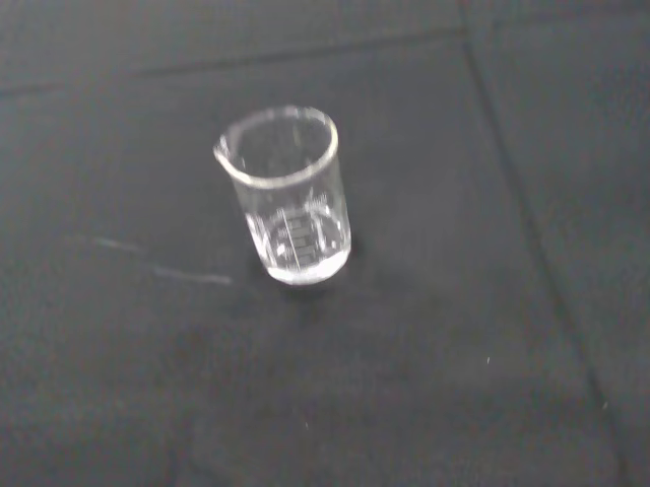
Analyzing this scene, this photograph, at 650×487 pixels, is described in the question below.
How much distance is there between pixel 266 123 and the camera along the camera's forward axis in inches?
15.51

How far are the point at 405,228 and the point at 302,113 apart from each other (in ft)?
0.346

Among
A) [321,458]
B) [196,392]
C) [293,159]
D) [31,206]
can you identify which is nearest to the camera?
[321,458]

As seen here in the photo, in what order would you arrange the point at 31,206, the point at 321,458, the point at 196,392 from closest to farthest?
1. the point at 321,458
2. the point at 196,392
3. the point at 31,206

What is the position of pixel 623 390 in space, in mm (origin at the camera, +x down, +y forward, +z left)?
(77, 331, -156)

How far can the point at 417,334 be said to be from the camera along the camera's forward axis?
0.370 m

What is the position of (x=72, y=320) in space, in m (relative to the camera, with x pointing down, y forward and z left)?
(0.050, 0.413, 0.168)

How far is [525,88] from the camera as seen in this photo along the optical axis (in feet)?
1.636

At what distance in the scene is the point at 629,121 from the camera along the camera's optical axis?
0.459 meters

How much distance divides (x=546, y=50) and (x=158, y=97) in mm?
338

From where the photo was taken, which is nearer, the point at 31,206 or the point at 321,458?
the point at 321,458

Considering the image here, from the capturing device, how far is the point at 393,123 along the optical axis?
1.622 ft

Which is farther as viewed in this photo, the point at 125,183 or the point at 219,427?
the point at 125,183

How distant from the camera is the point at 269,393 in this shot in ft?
1.178

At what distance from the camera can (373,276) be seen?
15.80 inches

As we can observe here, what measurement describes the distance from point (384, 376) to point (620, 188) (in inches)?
8.24

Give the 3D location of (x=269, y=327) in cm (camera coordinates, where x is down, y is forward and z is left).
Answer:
(5.2, 38.8, 3.6)

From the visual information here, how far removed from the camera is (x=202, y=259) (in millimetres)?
432

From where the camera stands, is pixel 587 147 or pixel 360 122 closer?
pixel 587 147

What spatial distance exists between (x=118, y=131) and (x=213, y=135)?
0.088 m

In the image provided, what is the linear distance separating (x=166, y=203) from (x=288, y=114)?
0.137 m

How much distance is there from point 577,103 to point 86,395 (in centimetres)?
40.3

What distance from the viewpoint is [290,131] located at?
397mm
